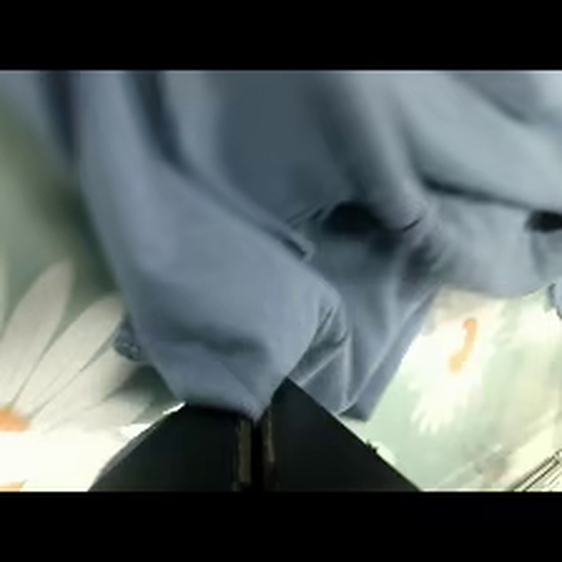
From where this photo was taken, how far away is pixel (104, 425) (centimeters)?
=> 20.3 centimeters
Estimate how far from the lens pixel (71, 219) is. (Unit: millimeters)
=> 172 millimeters
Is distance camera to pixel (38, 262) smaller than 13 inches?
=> yes
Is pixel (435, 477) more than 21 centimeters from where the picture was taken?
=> yes
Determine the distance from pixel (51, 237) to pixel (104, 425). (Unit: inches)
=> 2.7 inches
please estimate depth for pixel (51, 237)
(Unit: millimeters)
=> 170 millimeters
